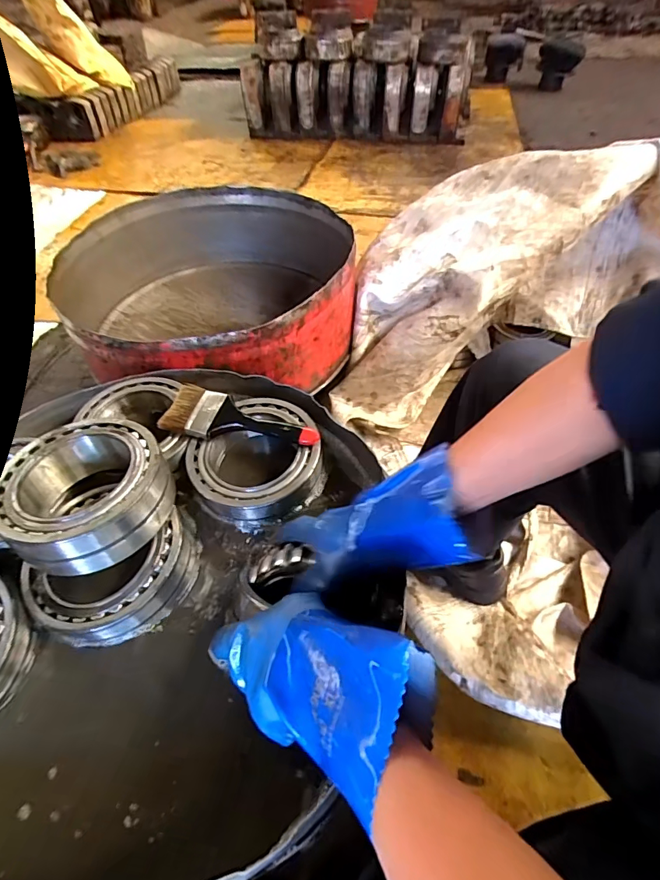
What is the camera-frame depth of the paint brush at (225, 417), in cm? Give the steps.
Opposite edges: (165, 411), (320, 437)
Actual span parallel to the image plane: about 20.0 cm
Span in the image = sqrt((320 - 165)^2 + (437 - 411)^2) = 157 px
Focal length: about 450 px
Distance = focal length * actual span / span in the image = 450 * 20.0 / 157 = 57.3 cm
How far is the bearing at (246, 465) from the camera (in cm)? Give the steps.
Opposite edges: (196, 500), (320, 443)
Actual span parallel to the image plane: about 17.3 cm
Span in the image = sqrt((320 - 196)^2 + (500 - 443)^2) = 136 px
Distance = focal length * actual span / span in the image = 450 * 17.3 / 136 = 57.2 cm
